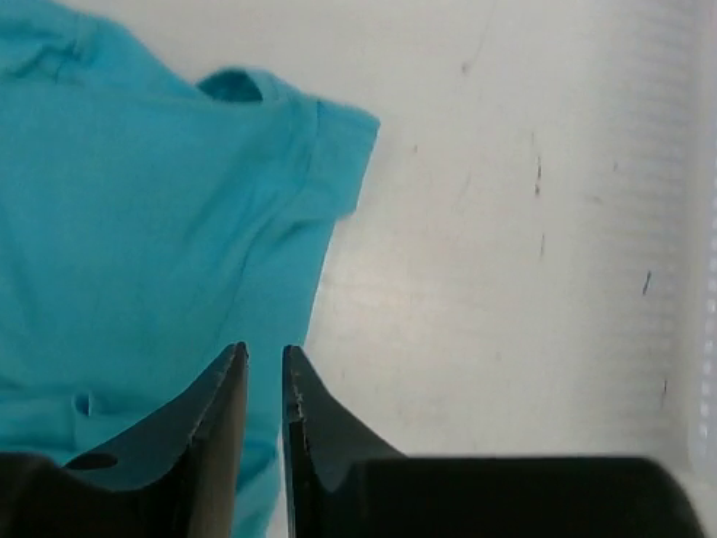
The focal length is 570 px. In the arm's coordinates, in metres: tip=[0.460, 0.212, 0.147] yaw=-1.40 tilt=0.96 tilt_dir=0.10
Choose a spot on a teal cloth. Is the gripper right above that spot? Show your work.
Teal cloth: pixel (90, 218)
Where the gripper would land: (246, 349)
Offset right in the image ~ -0.073 m
Offset up in the image ~ 0.060 m
Image right, in the arm's axes = (cos(yaw), sin(yaw)) = (cos(-1.40), sin(-1.40)) = (0.170, -0.985)
Image up, in the arm's axes = (-sin(yaw), cos(yaw)) = (0.985, 0.170)
Move = offset right * image right + offset up * image up = -0.073 * (0.170, -0.985) + 0.060 * (0.985, 0.170) = (0.047, 0.082) m
New position = tip + move = (0.460, 0.212) + (0.047, 0.082) = (0.507, 0.294) m
Length of the move = sqrt(0.047**2 + 0.082**2) = 0.095 m
Lined up (within 0.02 m)? 0.095 >= 0.02, so no
